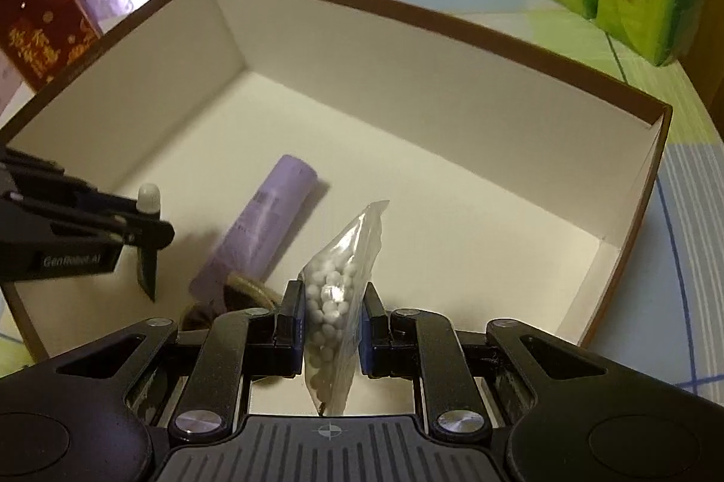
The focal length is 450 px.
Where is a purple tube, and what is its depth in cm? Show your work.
Location: (248, 247)
Endpoints: (209, 305), (308, 166)
Size in the image = sqrt((308 - 209)^2 + (305 - 166)^2) = 171 px
Actual size: about 10.7 cm
Distance = focal length * actual size / size in the image = 450 * 10.7 / 171 = 28.2 cm
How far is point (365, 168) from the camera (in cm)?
30.9
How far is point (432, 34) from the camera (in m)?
0.22
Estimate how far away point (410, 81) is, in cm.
26.0
